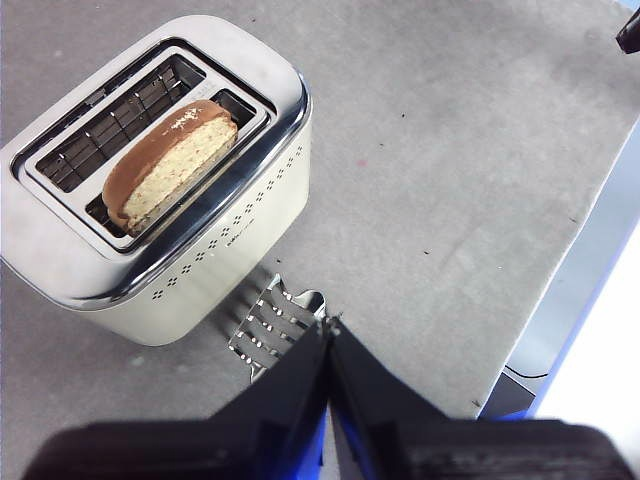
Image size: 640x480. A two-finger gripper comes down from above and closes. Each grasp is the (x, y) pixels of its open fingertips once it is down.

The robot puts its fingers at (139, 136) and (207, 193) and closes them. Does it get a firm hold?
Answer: Yes

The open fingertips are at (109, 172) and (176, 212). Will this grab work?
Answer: Yes

